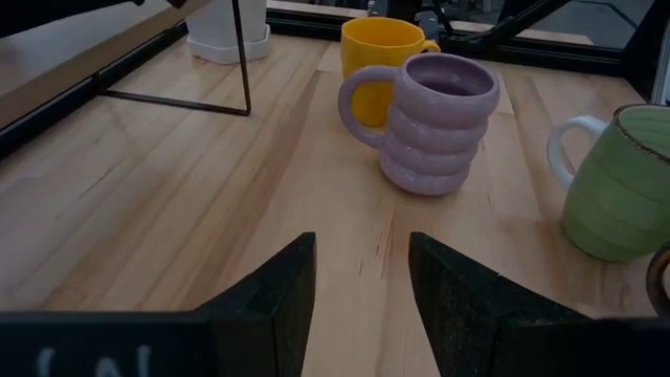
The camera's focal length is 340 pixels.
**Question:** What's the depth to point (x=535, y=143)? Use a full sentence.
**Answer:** Point (x=535, y=143) appears at a camera distance of 0.392m.

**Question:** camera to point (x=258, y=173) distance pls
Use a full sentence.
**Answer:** Measured from the camera, point (x=258, y=173) is 0.335m away.

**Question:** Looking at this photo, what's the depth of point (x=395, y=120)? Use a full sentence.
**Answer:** The range from the camera to point (x=395, y=120) is 0.286m.

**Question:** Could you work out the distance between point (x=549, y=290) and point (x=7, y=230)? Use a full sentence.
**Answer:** The segment joining point (x=549, y=290) and point (x=7, y=230) has a length of 0.429m.

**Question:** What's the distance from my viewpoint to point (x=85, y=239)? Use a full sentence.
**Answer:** From where the picture was taken, point (x=85, y=239) is about 0.268m away.

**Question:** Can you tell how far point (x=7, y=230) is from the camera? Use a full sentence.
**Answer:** Measured from the camera, point (x=7, y=230) is 0.270m away.

